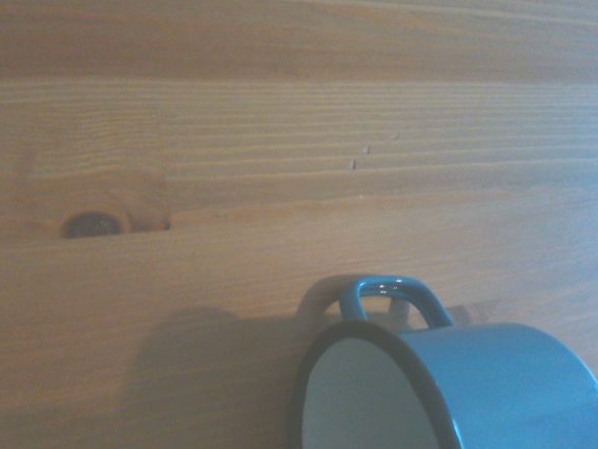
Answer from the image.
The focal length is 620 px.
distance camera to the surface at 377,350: 0.194 m
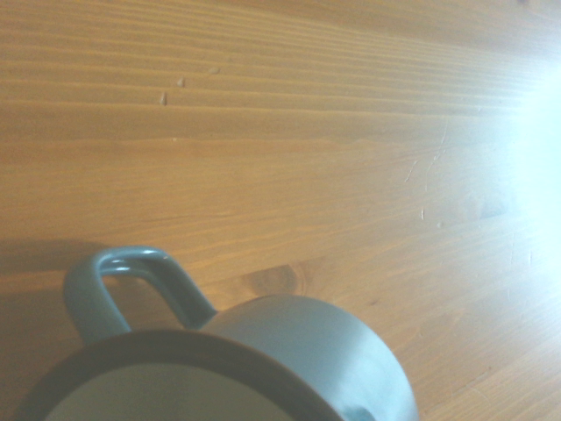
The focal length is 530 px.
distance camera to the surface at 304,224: 0.227 m
